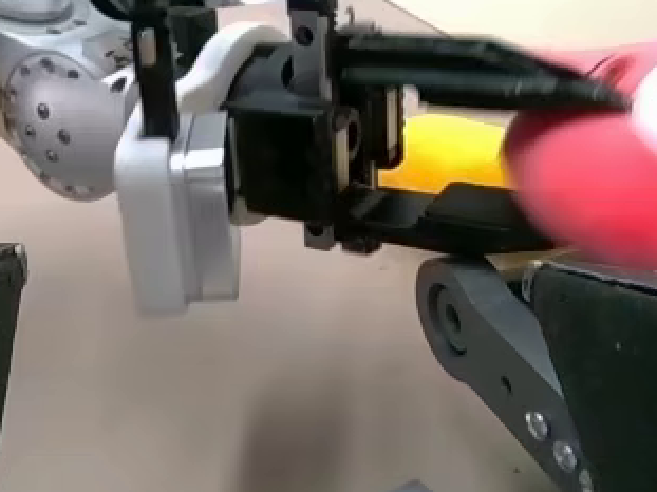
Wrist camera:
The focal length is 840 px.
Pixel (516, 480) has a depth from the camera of 27.1 centimeters.
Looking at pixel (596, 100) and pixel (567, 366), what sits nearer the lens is pixel (567, 366).
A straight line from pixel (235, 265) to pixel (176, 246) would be 1.7 centimeters long.
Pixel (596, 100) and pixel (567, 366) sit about 13.7 centimeters from each other.
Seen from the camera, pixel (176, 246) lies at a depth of 20.6 centimeters.
